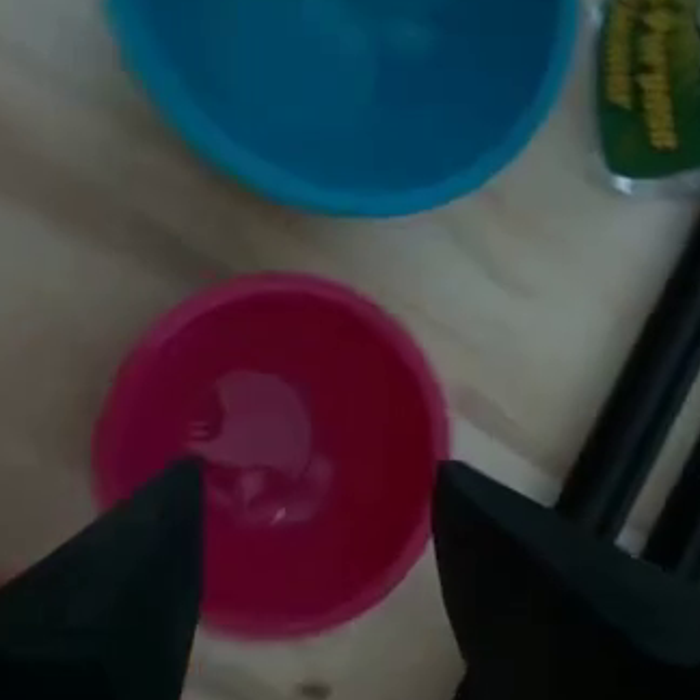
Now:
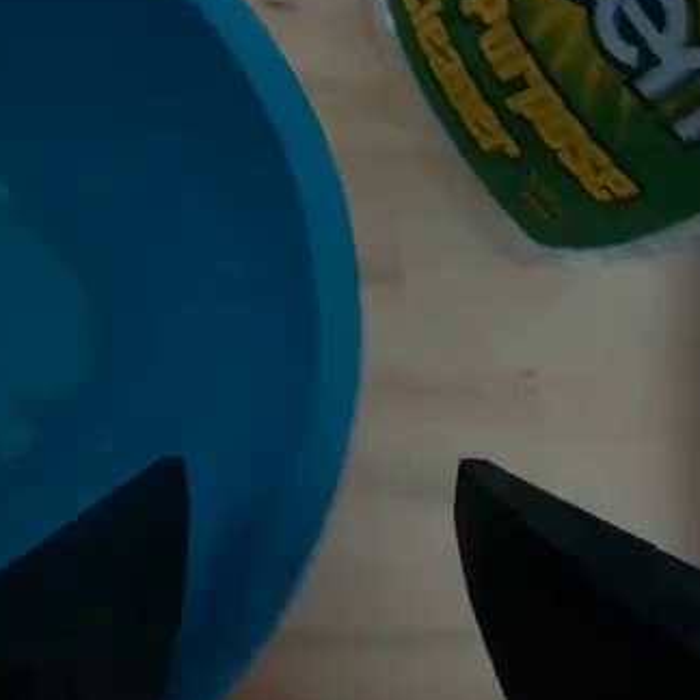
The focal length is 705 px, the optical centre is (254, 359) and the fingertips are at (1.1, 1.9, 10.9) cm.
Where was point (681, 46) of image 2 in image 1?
out of view
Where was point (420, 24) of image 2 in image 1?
[615, 19]
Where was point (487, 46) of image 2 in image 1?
[645, 41]
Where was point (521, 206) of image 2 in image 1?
[617, 142]
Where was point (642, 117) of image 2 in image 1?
[699, 105]
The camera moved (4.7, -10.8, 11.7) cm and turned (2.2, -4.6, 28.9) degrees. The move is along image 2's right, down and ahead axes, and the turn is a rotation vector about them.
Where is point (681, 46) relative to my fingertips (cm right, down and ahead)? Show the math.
In image 1: out of view, so can't triangulate
Depth by eye ≈ 10.9 cm
Right of the camera = (x − centre x) × depth ÷ focal length = (681 − 254) × 10.9 ÷ 705 = 6.6 cm
Down from the camera = (y − centre y) × depth ÷ focal length = (46 − 359) × 10.9 ÷ 705 = -4.8 cm
Offset = (right, down, depth) − fingertips = (6.6, -4.8, 10.9) − (1.1, 1.9, 10.9) = (5.5, -6.7, 0.0) cm
Between the fingers? no
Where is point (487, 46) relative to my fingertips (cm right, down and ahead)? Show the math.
In image 1: (645, 41)
Lens distortion: small
Without the rotation = (645, 41) rotated by (-2.2, 4.6, -28.9) degrees = (507, -104)
Disparity in y = -104 − 46 = -150 px
Pixels from centre = -104 − 359 = -463 px
Depth = (focal length × move down − pixels from centre × move ahead) ÷ disparity = (705 × (-10.8) − (-463) × 11.7) ÷ (-150) = (-7614 − (-5417.1)) ÷ (-150) = -2196.9 ÷ (-150) = 14.6 cm
Right of the camera = (x − centre x) × depth ÷ focal length = (487 − 254) × 14.6 ÷ 705 = 4.8 cm
Down from the camera = (y − centre y) × depth ÷ focal length = (46 − 359) × 14.6 ÷ 705 = -6.5 cm
Offset = (right, down, depth) − fingertips = (4.8, -6.5, 14.6) − (1.1, 1.9, 10.9) = (3.7, -8.4, 3.7) cm
Between the fingers? no
